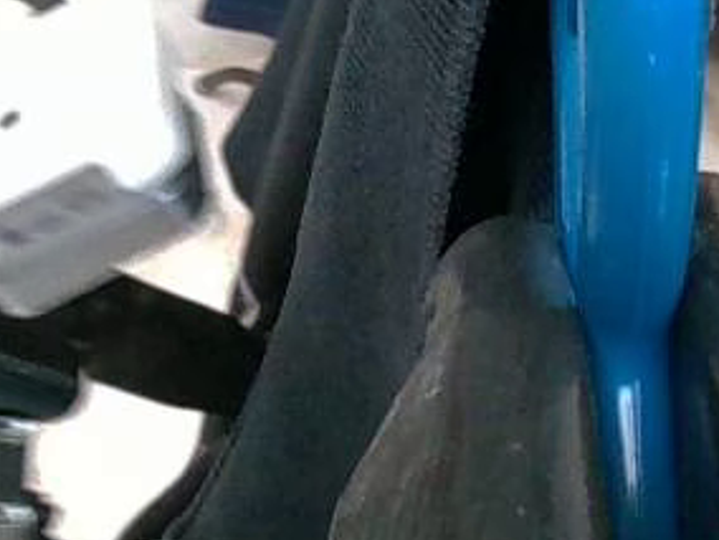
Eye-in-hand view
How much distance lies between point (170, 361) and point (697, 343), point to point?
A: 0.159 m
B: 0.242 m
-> A
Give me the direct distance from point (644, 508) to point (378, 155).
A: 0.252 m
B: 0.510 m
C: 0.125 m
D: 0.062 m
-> D
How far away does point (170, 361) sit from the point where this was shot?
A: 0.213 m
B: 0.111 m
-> A
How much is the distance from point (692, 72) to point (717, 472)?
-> 0.026 m
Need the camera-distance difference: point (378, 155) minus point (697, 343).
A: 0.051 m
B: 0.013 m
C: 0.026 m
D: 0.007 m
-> A
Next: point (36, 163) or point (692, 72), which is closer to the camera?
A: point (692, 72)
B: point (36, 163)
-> A
